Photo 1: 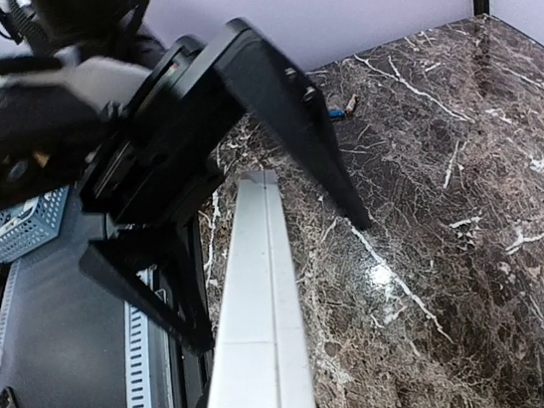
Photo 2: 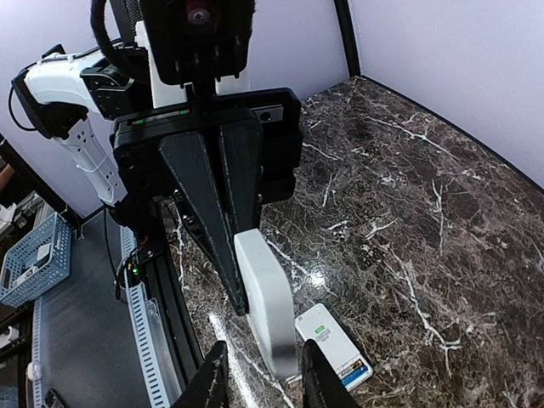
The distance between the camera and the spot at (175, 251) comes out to 60.1 cm.
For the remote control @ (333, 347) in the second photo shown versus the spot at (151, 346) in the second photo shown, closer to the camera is the remote control @ (333, 347) in the second photo shown.
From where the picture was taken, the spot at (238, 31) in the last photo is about 8.8 cm away.
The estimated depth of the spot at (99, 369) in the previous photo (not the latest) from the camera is 38.0 cm.
